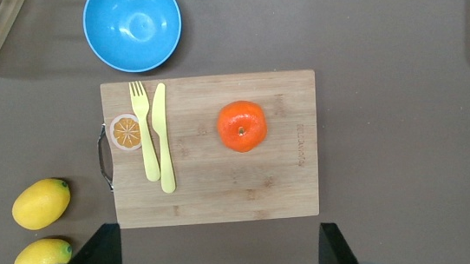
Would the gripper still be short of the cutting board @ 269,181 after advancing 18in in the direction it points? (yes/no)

No

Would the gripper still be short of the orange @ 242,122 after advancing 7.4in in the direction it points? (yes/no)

Yes

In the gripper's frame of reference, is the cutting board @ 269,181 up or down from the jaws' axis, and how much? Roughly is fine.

Down 10cm

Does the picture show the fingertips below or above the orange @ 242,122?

Below

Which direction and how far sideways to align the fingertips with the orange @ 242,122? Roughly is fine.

Right 1cm

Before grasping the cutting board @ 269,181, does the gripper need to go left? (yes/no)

No

